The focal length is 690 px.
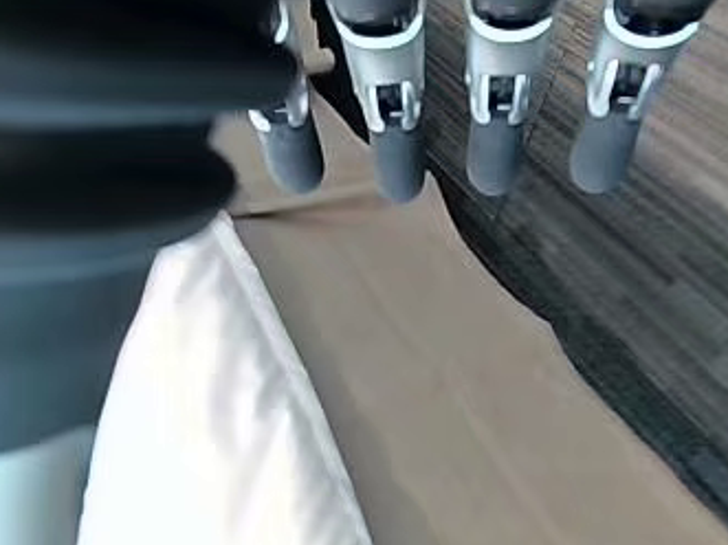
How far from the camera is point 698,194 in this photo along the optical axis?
687 mm

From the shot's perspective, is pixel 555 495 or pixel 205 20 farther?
pixel 555 495

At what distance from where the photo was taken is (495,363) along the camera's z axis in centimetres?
53.6

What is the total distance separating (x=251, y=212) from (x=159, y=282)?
0.117 meters

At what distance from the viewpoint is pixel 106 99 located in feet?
0.197

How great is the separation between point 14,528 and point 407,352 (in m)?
0.457

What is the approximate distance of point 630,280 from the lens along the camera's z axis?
77.9 cm

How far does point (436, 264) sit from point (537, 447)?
19.2 centimetres

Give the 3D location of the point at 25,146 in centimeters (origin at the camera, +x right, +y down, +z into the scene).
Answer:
(-3.0, -1.1, 6.3)

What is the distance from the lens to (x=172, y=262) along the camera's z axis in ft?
1.855

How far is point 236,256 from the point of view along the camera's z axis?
0.562m

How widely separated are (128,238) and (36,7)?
2.2 centimetres

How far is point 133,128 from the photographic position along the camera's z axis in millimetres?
66

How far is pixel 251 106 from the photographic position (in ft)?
0.238

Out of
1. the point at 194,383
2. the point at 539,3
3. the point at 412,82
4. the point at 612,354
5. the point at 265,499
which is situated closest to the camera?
the point at 539,3

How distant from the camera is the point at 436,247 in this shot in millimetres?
630

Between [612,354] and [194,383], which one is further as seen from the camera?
[612,354]

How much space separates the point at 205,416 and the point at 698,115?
1.770 feet

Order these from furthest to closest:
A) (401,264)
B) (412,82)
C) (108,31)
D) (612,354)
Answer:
(612,354), (401,264), (412,82), (108,31)

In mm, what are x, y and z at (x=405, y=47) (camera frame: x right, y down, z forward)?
(8, -45, 139)

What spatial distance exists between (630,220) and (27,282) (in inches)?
30.46

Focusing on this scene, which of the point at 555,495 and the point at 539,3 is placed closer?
the point at 539,3

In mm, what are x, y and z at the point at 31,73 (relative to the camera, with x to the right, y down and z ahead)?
(-26, -15, 56)
